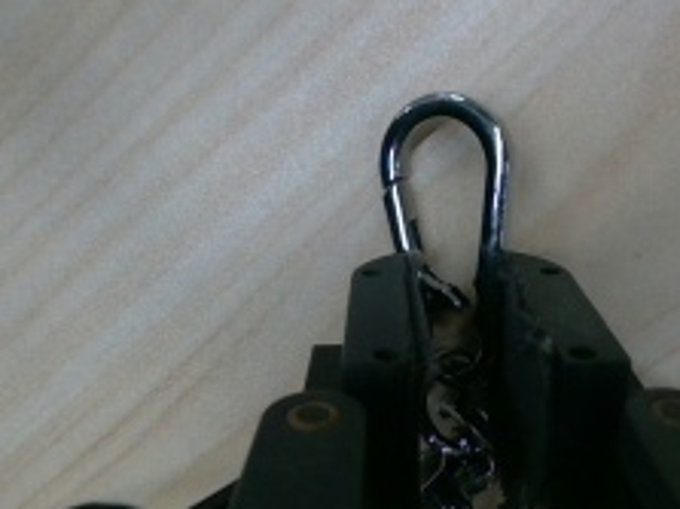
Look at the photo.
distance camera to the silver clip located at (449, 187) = 106 mm.
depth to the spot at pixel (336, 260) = 113 mm.
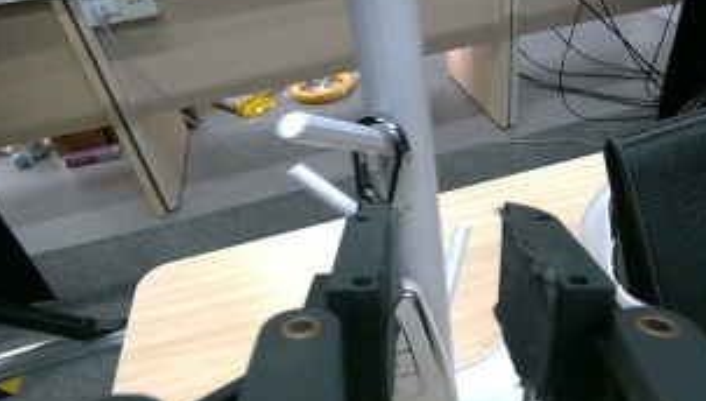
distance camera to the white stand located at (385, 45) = 141 mm.
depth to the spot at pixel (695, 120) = 210 mm.
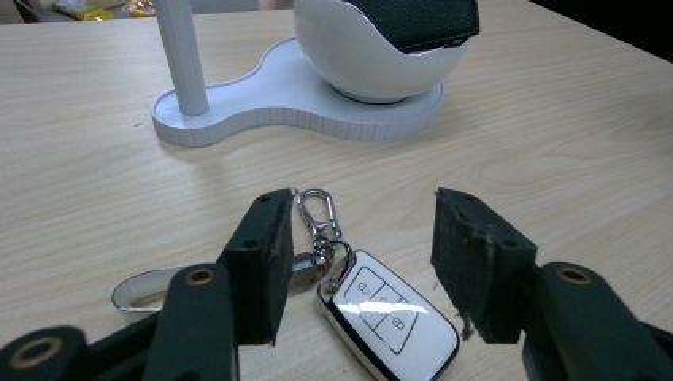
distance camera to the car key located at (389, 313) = 152 mm.
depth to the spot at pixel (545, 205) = 236 mm.
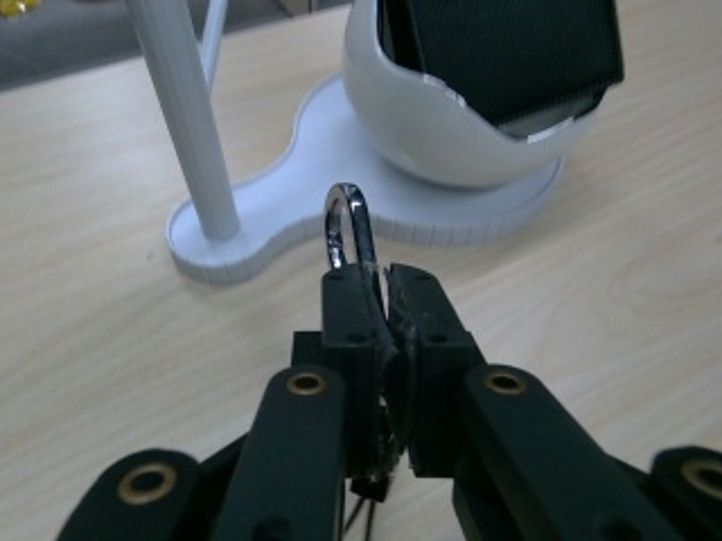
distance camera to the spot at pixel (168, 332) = 232 mm.
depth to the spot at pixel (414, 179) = 276 mm.
